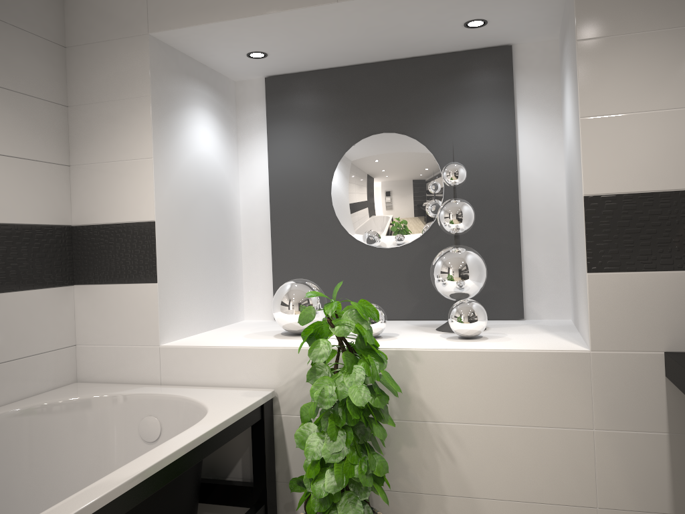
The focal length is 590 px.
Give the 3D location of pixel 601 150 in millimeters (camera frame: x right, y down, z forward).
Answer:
(926, -309, 2118)

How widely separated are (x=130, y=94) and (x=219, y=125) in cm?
64

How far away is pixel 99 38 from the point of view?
2737 mm

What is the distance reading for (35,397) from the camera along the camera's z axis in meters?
2.48

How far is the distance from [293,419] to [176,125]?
4.85 ft

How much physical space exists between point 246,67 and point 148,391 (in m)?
1.74

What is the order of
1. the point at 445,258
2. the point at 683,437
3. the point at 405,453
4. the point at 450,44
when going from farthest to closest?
the point at 450,44
the point at 445,258
the point at 405,453
the point at 683,437

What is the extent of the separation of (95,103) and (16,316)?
101 centimetres

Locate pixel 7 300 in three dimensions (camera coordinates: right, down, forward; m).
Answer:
(-1.37, 0.26, 2.42)

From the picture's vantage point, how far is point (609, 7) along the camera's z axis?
2.11m

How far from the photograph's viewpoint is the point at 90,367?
2749 millimetres

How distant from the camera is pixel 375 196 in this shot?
3.15 m

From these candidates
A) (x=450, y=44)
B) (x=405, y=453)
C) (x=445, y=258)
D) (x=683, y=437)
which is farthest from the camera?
(x=450, y=44)

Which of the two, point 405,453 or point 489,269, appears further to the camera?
point 489,269

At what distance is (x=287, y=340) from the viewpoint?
2.64 meters

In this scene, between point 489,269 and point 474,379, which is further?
point 489,269

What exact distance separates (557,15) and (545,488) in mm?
1977

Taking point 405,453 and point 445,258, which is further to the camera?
point 445,258

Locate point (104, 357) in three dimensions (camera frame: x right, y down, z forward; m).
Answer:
(-1.09, 0.55, 2.73)

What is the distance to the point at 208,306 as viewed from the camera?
306cm

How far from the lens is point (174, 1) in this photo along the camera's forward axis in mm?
2623

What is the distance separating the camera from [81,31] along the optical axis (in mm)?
2767

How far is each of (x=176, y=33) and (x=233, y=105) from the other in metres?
0.78
